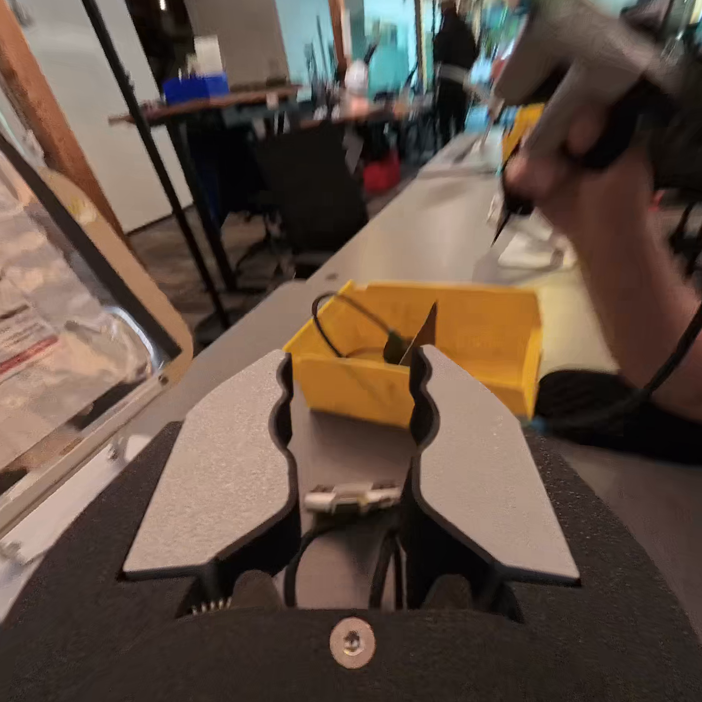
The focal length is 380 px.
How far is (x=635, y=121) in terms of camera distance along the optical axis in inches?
8.04

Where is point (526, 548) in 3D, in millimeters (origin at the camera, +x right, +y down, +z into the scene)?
(30, 34, 62)

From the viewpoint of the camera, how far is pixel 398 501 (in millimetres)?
369

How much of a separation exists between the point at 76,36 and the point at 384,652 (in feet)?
20.055

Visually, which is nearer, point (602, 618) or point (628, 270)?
point (602, 618)

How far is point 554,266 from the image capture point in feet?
2.808

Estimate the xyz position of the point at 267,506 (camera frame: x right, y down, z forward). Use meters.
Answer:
(-0.016, 0.030, 0.070)

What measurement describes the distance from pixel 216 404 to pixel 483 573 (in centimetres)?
7.2

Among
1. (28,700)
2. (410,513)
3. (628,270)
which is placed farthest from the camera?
(628,270)

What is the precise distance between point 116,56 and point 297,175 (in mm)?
887

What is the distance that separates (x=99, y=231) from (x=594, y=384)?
0.576 meters

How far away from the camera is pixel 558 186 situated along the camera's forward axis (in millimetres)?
280

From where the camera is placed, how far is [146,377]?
0.387m

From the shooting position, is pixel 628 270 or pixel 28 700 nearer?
pixel 28 700

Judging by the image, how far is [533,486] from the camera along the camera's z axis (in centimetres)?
7.4

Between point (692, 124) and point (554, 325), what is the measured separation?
44.4cm

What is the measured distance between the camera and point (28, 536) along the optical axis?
1.349 feet

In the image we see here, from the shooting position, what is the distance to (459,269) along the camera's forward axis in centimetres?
91.9

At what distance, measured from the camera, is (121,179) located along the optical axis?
4.773 m

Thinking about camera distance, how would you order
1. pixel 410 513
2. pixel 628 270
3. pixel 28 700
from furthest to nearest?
pixel 628 270 → pixel 410 513 → pixel 28 700

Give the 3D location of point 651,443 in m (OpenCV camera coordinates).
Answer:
(0.311, 0.096, 0.379)

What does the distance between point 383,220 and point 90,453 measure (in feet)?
4.062
